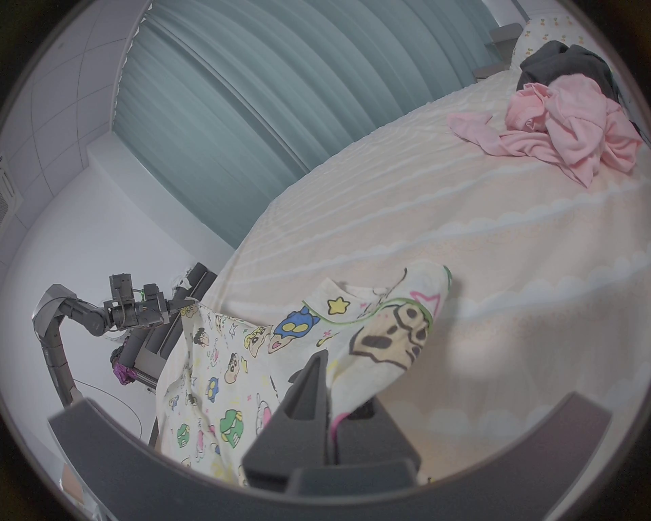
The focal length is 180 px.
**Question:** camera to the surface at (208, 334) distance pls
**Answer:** approximately 31.2 centimeters

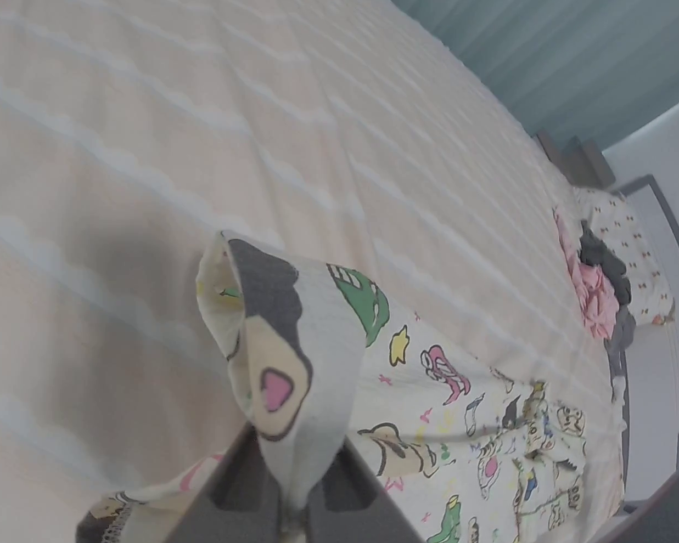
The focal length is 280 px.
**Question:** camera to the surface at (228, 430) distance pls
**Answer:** approximately 13.3 centimeters

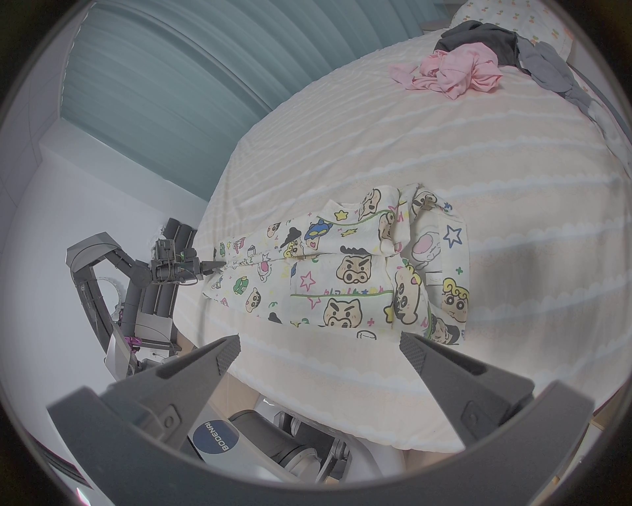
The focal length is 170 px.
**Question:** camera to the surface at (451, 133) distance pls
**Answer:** approximately 20.0 centimeters

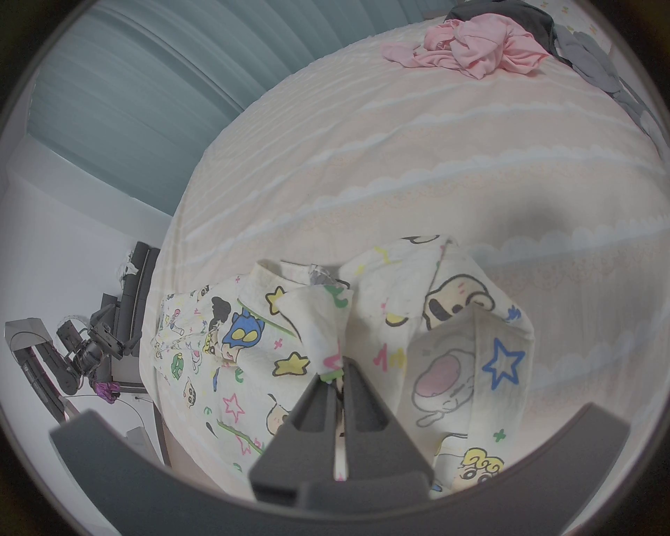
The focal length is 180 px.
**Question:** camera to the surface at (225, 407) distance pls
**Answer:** approximately 12.4 centimeters

